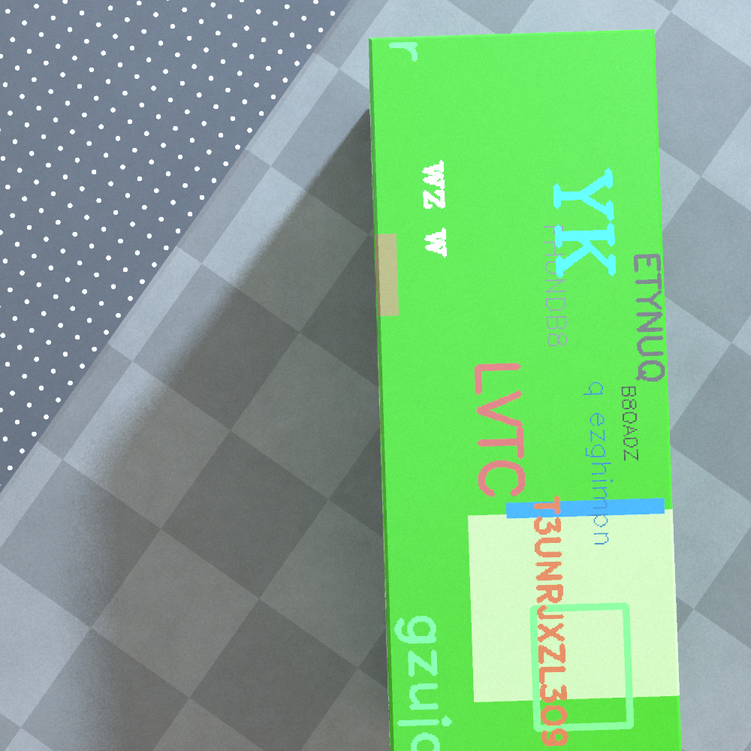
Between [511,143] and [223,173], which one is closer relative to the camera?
[511,143]

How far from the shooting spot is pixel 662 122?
1.255 ft

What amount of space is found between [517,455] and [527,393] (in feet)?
0.051

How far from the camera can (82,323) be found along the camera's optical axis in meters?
0.998

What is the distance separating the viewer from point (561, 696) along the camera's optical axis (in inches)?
12.13

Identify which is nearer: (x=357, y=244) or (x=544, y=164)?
(x=544, y=164)

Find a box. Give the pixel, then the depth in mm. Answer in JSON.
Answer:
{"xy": [523, 393], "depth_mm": 310}

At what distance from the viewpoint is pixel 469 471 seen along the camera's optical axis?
1.016ft

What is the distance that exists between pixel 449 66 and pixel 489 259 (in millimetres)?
49

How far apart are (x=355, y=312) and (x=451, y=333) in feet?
0.246

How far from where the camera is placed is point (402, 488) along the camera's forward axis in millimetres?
310

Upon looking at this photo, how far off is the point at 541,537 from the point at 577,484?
1.6 cm

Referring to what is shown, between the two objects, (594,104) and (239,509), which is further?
(239,509)

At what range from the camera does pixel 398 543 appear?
30.9cm

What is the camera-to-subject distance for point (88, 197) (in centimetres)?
100.1

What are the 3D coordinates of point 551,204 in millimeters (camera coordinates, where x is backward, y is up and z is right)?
(-312, 43, 44)

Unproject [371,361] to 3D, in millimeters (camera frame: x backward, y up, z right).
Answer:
(-380, 4, -1)

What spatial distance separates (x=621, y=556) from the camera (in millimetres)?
309
